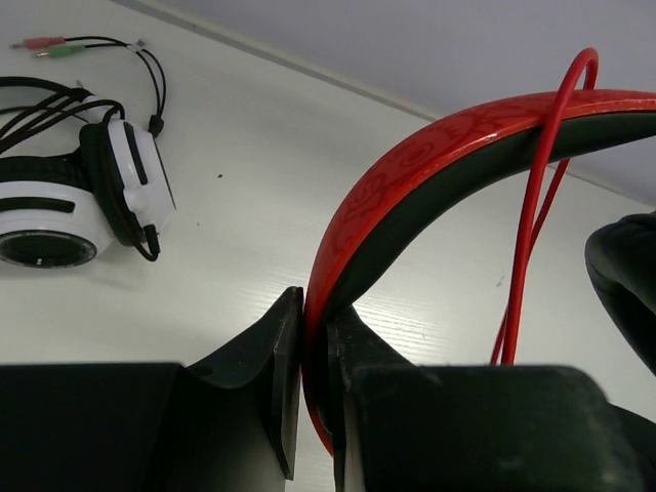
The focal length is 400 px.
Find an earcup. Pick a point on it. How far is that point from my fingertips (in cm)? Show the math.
Where the fingertips would meet: at (315, 295), depth ~ 14.9 cm
Earcup: at (94, 138), depth ~ 28.9 cm
Ahead = object depth - fingertip depth = 28.9 - 14.9 = 14.0 cm
Right of the fingertips ~ -16.6 cm
Down from the fingertips ~ -9.8 cm
Total distance = sqrt(ahead**2 + right**2 + down**2) = sqrt(14.0**2 + (-16.6)**2 + (-9.8)**2) = 23.8 cm
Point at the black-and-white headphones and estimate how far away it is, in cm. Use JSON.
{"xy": [67, 204], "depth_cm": 27.6}
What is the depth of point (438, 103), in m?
0.512
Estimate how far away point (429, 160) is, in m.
0.094
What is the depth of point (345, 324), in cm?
10.5
